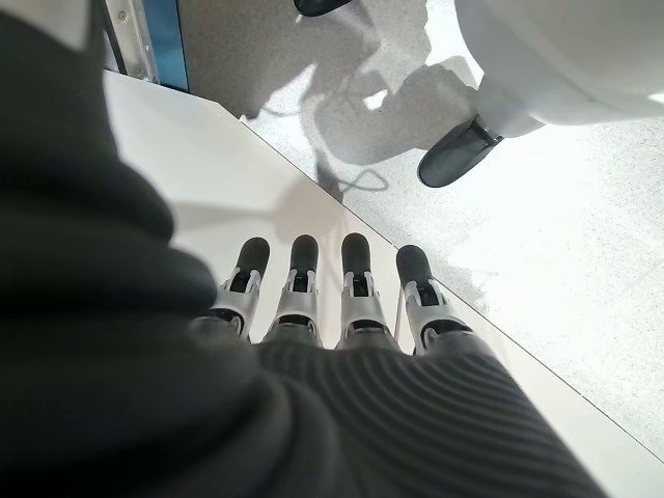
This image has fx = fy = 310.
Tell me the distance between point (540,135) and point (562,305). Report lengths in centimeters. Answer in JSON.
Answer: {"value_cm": 27.9}
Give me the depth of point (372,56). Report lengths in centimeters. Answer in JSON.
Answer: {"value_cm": 51.2}
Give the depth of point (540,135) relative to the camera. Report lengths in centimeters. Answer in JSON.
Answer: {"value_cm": 46.7}
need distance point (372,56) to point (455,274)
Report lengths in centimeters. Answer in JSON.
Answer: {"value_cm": 39.6}
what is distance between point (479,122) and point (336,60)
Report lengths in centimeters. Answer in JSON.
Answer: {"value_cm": 25.5}
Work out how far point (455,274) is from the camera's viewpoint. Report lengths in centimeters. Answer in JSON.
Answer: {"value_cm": 55.3}
